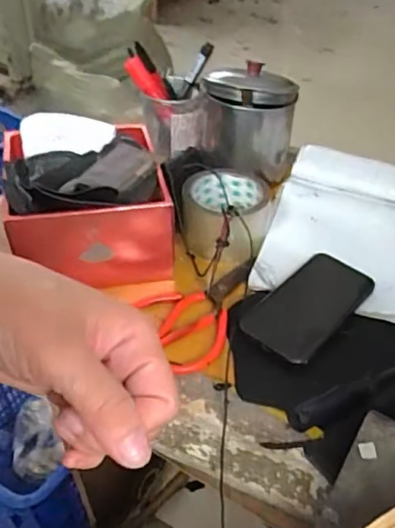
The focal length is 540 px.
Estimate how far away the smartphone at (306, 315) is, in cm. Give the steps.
Edges: (344, 263), (266, 348)
Physical size across the line of sight ~ 11.8 cm
Apparent size = sqrt((344 - 266)**2 + (348 - 263)**2) = 115 px
Distance = focal length * physical size / apparent size = 540 * 11.8 / 115 = 55.4 cm
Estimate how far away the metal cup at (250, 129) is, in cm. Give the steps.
Edges: (250, 60), (250, 173)
Physical size across the line of sight ~ 14.6 cm
Apparent size = 173 - 60 = 113 px
Distance = focal length * physical size / apparent size = 540 * 14.6 / 113 = 69.8 cm
